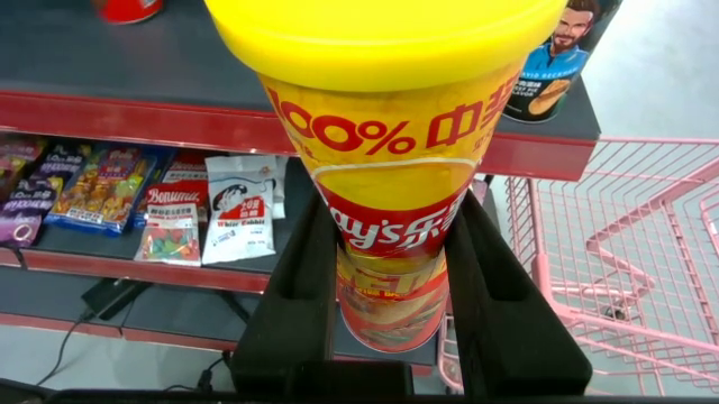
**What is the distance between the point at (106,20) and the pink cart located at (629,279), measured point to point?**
Close to 128.7 cm.

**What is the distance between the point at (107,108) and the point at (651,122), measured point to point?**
Close to 218.6 cm.

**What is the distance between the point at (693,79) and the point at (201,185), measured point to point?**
Close to 245.2 cm.

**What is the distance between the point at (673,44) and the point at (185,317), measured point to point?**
Close to 272.3 cm.

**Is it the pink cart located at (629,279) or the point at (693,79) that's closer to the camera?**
The pink cart located at (629,279) is nearer the lens.

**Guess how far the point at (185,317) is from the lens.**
104.4 cm from the camera.

